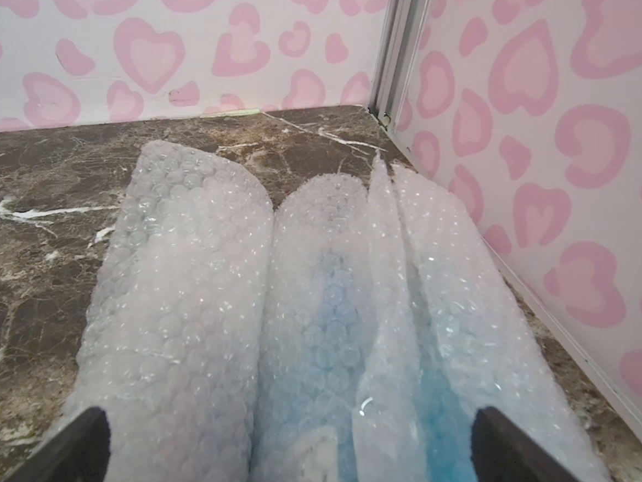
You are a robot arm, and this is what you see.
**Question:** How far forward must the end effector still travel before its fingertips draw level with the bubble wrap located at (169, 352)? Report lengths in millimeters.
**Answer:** 51 millimeters ahead.

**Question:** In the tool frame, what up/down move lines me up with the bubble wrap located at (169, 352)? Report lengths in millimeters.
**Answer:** Go 28 millimeters down.

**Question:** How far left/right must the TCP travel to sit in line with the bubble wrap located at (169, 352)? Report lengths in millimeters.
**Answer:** 51 millimeters left, approximately.

